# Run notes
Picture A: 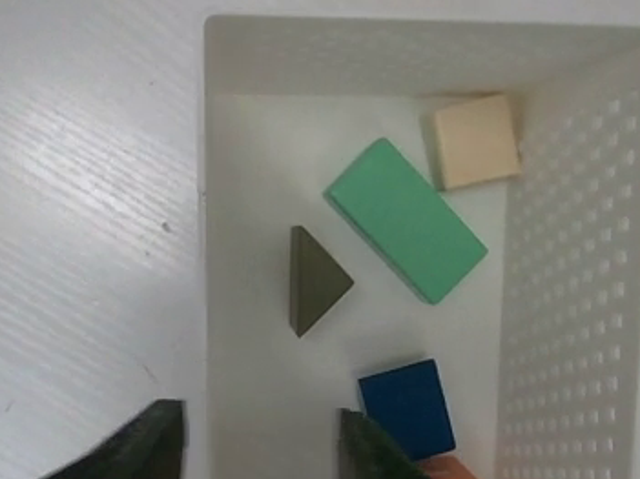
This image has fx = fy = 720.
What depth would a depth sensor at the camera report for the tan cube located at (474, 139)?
Approximately 270 millimetres.

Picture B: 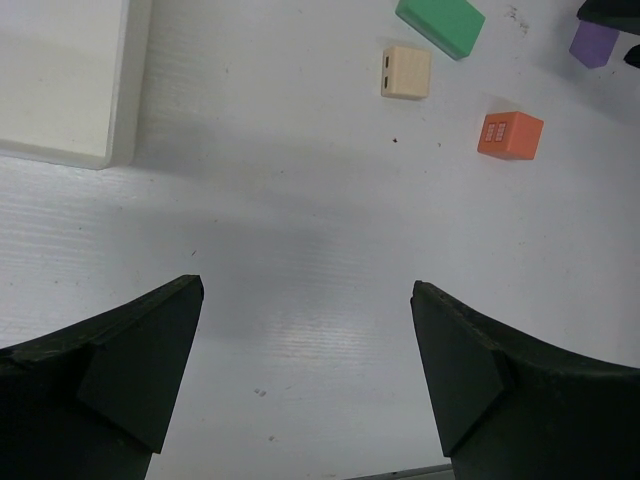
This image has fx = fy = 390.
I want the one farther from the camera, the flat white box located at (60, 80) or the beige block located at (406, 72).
The beige block is further.

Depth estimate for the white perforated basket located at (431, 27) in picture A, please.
Looks like 202 millimetres.

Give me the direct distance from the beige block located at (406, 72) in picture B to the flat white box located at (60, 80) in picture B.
It comes to 199 millimetres.

